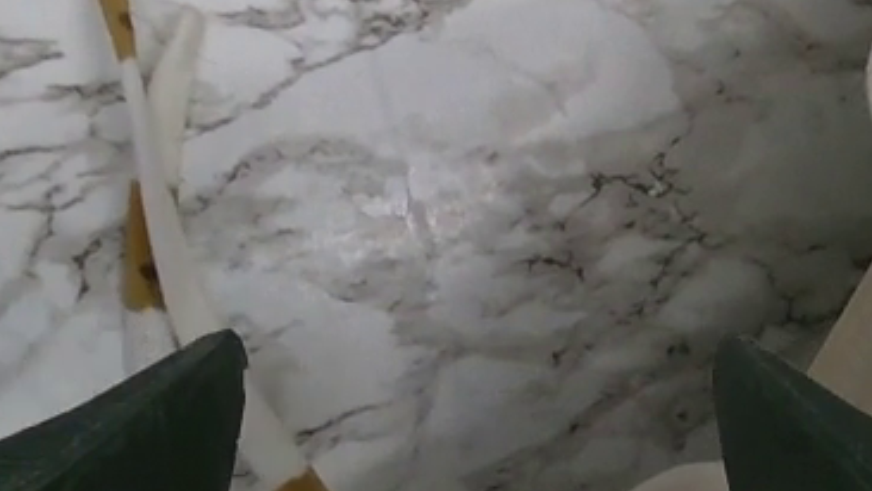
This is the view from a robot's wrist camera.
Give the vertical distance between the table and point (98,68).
It's 0.0 cm up.
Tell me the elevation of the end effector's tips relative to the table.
The drop is 11.1 cm.
